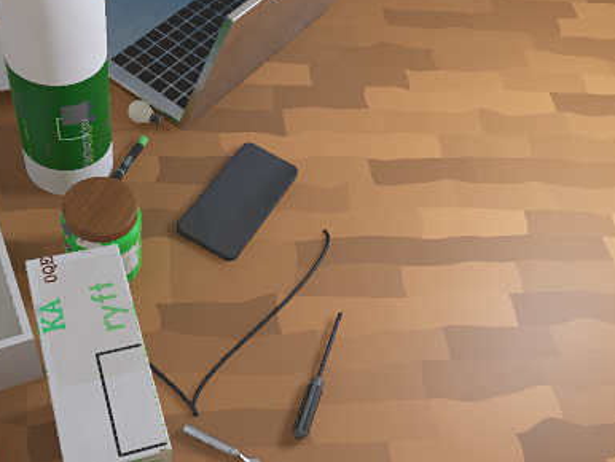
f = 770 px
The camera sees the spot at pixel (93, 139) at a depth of 74 cm.
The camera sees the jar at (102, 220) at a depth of 66 cm.
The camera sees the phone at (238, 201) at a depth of 81 cm.
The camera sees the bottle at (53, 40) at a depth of 62 cm.
